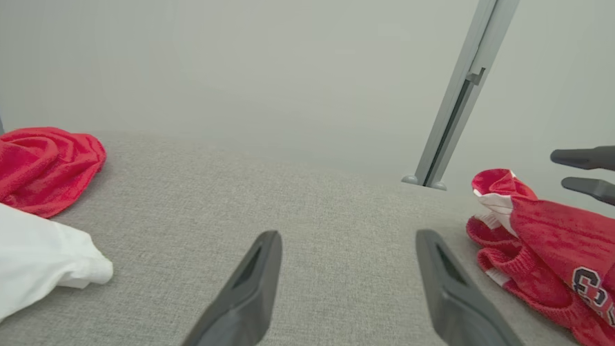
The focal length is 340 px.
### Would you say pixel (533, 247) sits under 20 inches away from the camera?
Yes

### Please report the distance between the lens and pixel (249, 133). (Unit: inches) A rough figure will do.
31 inches

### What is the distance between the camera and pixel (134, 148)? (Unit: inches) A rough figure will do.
16 inches

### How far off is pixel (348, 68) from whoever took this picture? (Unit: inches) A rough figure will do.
27 inches

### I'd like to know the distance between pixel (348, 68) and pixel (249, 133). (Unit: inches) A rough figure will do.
10 inches

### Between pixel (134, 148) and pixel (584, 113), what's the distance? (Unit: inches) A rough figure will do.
33 inches

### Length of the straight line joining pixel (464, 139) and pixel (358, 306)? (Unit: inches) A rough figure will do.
24 inches

